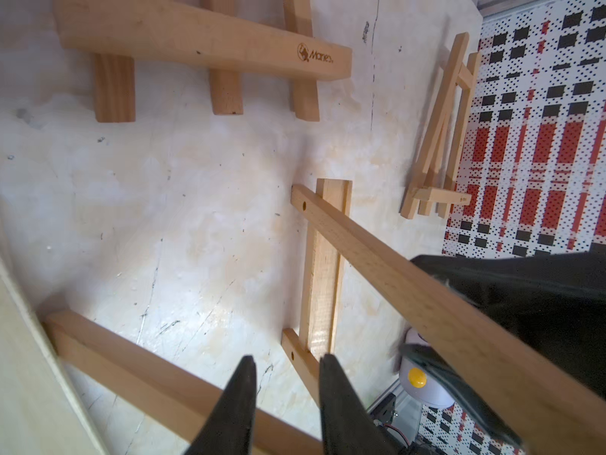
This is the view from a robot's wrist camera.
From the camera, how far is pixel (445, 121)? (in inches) 18.5 inches
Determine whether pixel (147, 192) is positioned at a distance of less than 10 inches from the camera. Yes
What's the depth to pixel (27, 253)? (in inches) 5.2 inches
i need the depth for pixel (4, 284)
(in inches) 4.5 inches
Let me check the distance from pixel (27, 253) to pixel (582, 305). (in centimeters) 27.8 centimeters
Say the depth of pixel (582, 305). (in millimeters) 121 millimeters
